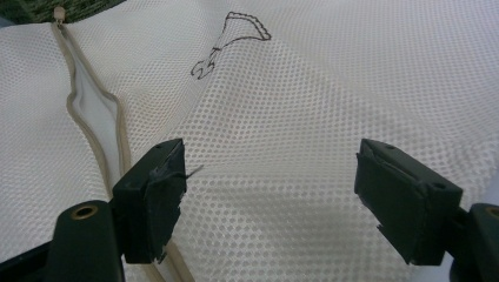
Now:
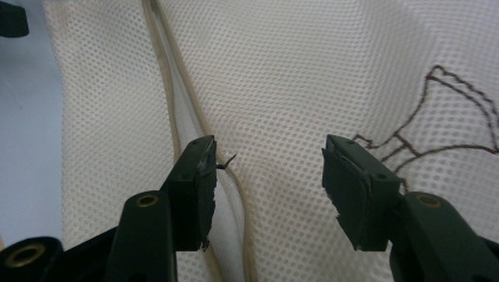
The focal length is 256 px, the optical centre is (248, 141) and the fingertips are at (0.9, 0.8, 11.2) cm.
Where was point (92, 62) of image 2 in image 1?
[11, 65]
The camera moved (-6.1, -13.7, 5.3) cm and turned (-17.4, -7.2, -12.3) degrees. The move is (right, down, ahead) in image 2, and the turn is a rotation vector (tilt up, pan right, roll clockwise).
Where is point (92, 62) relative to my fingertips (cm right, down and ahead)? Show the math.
In image 1: (11, 65)
Lens distortion: small
Without the rotation = (11, 65) rotated by (17.4, 7.2, 12.3) degrees = (61, -69)
Shift in y = -69 - 62 = -131 px
Pixels from centre = -69 - 141 = -210 px
Depth = (focal length * move down - pixels from centre * move ahead) / shift = (256 * (-13.7) - (-210) * 5.3) / (-131) = (-3507.2 - (-1113)) / (-131) = -2394.2 / (-131) = 18.3 cm
Right of the camera ≈ -11.3 cm
Down from the camera ≈ -5.7 cm
From the fingertips = (right, down, depth) - fingertips = (-11.3, -5.7, 18.3) - (0.9, 0.8, 11.2) = (-12.2, -6.5, 7.1) cm
Between the fingers? no
